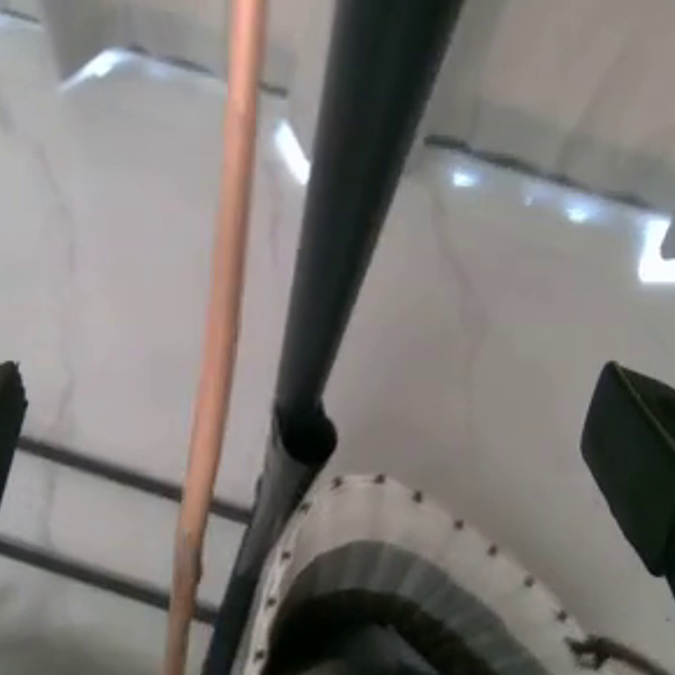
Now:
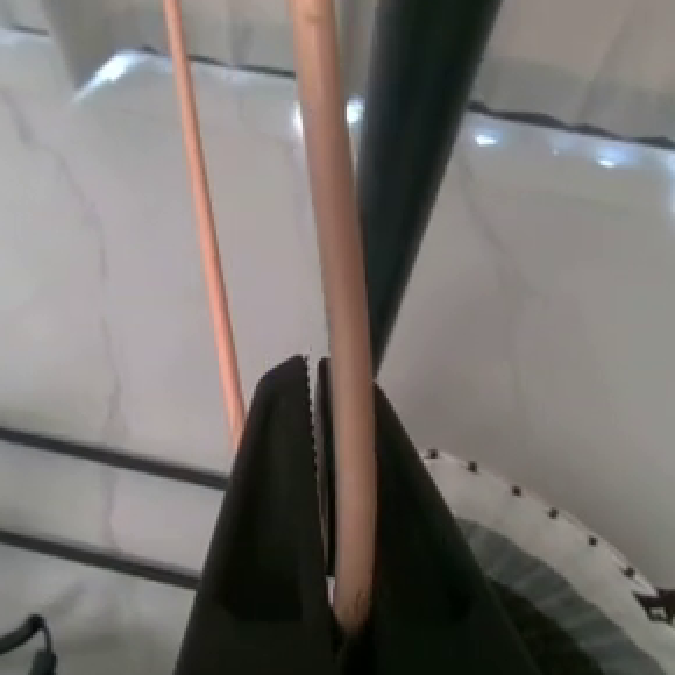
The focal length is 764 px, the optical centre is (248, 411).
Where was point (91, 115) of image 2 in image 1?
[74, 108]
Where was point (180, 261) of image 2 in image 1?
[148, 264]
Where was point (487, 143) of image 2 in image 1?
[464, 183]
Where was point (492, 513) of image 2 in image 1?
[433, 545]
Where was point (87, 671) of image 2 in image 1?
[7, 672]
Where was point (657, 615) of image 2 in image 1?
[586, 662]
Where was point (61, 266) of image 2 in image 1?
[26, 255]
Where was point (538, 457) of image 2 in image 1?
[485, 495]
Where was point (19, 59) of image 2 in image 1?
[7, 43]
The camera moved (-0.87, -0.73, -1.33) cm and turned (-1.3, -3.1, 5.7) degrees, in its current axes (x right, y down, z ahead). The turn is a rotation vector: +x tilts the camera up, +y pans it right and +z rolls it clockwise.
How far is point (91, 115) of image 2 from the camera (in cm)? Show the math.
Match in image 1: (74, 108)
Lens distortion: small
Without the rotation = (74, 108) rotated by (1.3, 3.1, -5.7) degrees = (86, 108)
Parallax in y = 108 − 115 = -7 px, too small to triangulate
Estimated depth ≈ 126.2 cm
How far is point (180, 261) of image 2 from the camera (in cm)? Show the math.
Match in image 1: (148, 264)
Lens distortion: small
Without the rotation = (148, 264) rotated by (1.3, 3.1, -5.7) degrees = (174, 256)
Parallax in x = 174 − 180 = -6 px, too small to triangulate
Estimated depth ≈ 118.8 cm
